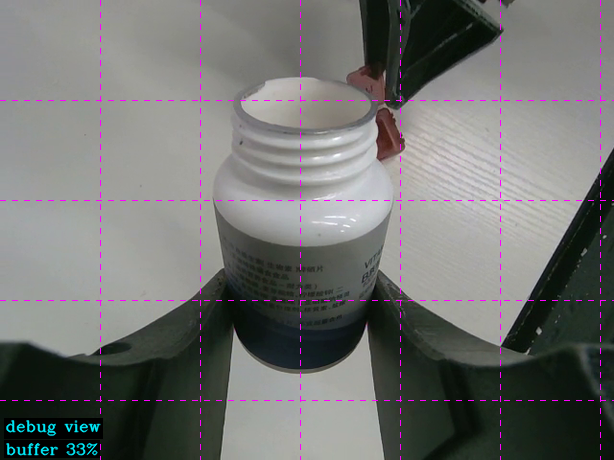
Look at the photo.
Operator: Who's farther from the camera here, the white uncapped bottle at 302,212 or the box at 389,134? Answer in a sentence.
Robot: The box is deeper.
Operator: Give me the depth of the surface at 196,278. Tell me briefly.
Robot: Approximately 328 millimeters.
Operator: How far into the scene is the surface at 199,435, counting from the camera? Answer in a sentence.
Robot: The depth is 91 millimeters.
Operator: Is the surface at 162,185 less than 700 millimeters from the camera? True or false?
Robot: true
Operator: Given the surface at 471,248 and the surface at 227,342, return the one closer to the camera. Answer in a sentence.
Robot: The surface at 227,342 is in front.
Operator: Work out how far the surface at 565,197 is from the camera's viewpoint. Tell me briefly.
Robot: Close to 317 millimeters.
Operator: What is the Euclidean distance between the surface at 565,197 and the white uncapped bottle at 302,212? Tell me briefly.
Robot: Approximately 318 millimeters.
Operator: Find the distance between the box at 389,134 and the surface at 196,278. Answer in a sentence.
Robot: They're about 204 millimeters apart.
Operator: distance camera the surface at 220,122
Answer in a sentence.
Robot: The depth is 329 millimeters.
